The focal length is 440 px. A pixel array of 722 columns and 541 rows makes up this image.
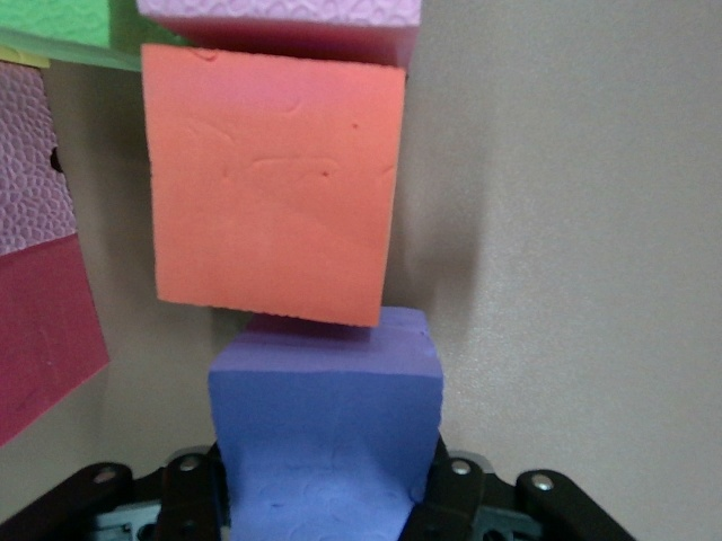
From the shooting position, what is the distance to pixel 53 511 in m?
0.094

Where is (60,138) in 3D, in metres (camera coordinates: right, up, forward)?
(-0.113, 0.051, 0.161)

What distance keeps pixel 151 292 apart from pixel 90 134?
63 mm

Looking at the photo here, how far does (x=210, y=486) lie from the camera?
10.4 centimetres

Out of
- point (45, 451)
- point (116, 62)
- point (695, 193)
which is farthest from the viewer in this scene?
point (45, 451)

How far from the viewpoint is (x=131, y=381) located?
18.9 cm

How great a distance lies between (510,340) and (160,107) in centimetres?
14.1

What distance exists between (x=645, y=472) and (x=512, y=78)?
168mm

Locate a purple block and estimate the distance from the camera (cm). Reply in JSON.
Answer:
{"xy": [325, 428], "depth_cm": 10.8}

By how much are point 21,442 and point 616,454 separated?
0.267 meters

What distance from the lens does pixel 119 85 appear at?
0.505ft

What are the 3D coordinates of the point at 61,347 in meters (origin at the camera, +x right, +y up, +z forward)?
(-0.113, -0.027, 0.161)

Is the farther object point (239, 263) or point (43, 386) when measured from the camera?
point (43, 386)

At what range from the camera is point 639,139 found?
146mm

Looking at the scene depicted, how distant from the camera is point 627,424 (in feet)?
0.579

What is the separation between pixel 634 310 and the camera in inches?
6.41

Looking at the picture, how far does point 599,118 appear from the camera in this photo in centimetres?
14.5

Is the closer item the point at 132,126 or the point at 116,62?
the point at 116,62
